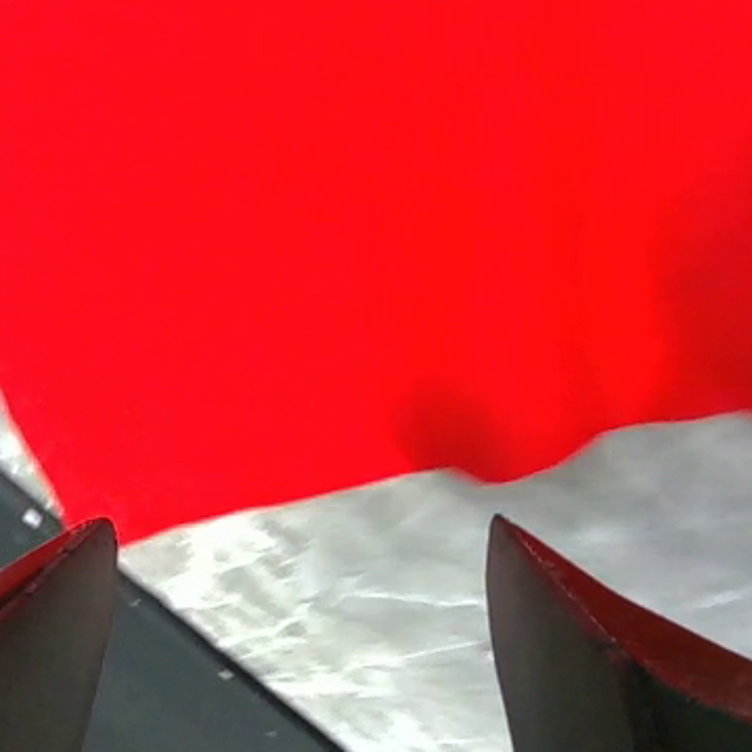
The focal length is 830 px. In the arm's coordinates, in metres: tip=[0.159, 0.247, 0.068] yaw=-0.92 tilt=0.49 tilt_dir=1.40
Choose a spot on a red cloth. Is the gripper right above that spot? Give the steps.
Red cloth: at (279, 220)
Going straight down, the gripper lands at: (388, 401)
Offset right in the image ≈ -0.026 m
Offset up in the image ≈ 0.041 m
Image right, in the arm's axes = (cos(yaw), sin(yaw)) = (cos(-0.92), sin(-0.92)) = (0.606, -0.796)
Image up, in the arm's axes = (-sin(yaw), cos(yaw)) = (0.796, 0.606)
Move = offset right × image right + offset up × image up = -0.026 × (0.606, -0.796) + 0.041 × (0.796, 0.606) = (0.017, 0.046) m
Goal = tip + move = (0.159, 0.247) + (0.017, 0.046) = (0.176, 0.293) m
Length of the move = √(0.017² + 0.046²) = 0.049 m
Lined up (within 0.02 m)? 0.049 ≥ 0.02, so no
